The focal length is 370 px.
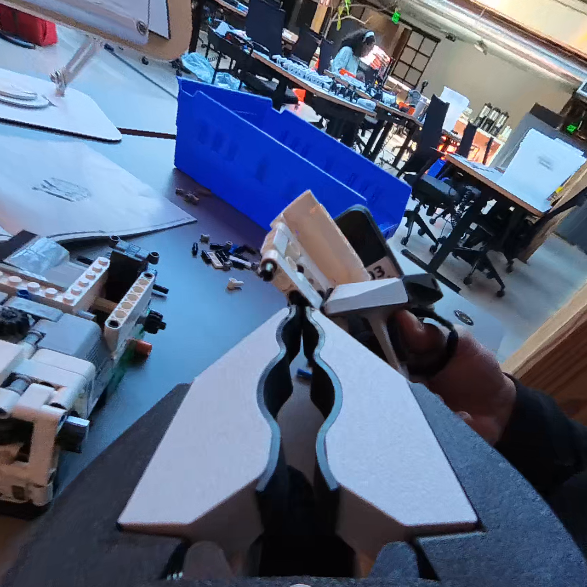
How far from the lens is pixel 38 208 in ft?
1.073

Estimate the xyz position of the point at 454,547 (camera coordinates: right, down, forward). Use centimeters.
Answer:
(2.7, 4.2, 5.4)

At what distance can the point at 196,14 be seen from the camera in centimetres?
486.8

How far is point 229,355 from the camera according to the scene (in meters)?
0.107

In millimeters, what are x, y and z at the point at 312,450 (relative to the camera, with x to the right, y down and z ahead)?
(14, 111, 244)

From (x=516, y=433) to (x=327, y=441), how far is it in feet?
0.806

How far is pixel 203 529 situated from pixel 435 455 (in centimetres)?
4.7

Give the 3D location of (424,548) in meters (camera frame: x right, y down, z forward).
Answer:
(0.022, 0.042, 0.054)

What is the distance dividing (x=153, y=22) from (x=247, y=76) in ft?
10.170

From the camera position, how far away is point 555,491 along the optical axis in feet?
0.795

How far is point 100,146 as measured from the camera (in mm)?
505

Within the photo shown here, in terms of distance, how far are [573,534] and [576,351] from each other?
56.1 cm

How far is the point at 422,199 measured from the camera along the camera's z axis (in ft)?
10.846

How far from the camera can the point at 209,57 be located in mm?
4789

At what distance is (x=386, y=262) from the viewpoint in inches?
11.87

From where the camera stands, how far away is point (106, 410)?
212 mm

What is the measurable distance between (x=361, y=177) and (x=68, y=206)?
420mm
